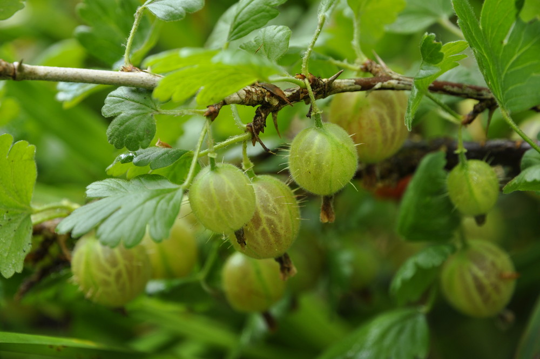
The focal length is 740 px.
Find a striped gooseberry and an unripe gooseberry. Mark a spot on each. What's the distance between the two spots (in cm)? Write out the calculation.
Striped gooseberry: at (323, 159), depth ≈ 15.5 cm
Unripe gooseberry: at (270, 220), depth ≈ 16.1 cm
Difference in the image plane ≈ 1.7 cm
Depth difference = 16.1 − 15.5 = 0.6 cm
Total distance = √(difference in the image plane² + depth difference²) = √(1.7² + 0.6²) = 1.8 cm
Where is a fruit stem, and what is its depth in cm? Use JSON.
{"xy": [195, 159], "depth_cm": 15.1}
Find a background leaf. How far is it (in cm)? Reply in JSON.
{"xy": [214, 76], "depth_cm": 14.3}
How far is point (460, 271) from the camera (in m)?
0.207
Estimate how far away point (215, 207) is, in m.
0.149
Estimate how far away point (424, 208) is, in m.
0.193
